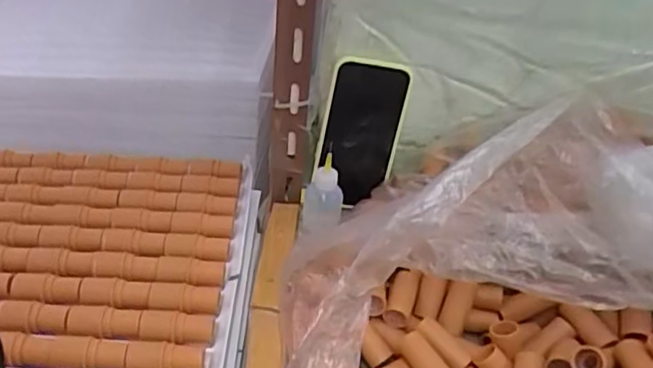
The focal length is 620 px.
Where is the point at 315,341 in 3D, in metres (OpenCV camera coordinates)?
(-0.007, 0.106, 0.416)

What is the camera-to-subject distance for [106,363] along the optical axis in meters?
0.44

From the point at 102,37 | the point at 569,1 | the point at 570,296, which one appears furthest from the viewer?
the point at 102,37

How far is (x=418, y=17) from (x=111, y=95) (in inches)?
14.56

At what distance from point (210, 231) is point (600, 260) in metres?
0.31

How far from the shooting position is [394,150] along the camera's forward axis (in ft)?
2.13

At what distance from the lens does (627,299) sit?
0.45 m

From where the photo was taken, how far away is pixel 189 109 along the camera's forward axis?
2.316 ft

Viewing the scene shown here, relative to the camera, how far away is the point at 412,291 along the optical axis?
20.23 inches

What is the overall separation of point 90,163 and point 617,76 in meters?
0.51

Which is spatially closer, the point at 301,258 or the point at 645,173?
the point at 645,173

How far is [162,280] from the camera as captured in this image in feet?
1.65

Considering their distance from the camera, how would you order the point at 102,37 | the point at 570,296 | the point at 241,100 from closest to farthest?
the point at 570,296 → the point at 241,100 → the point at 102,37

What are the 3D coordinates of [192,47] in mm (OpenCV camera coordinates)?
(-162, -165, 748)

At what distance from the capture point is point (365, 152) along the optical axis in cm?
71.1

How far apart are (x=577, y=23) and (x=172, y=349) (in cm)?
43.6

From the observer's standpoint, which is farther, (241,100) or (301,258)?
(241,100)

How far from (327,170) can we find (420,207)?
149 mm

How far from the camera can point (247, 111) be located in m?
0.71

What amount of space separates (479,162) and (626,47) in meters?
0.25

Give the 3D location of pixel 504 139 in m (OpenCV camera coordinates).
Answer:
(0.117, -0.029, 0.427)

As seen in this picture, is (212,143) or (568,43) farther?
(212,143)

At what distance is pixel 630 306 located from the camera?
17.66 inches
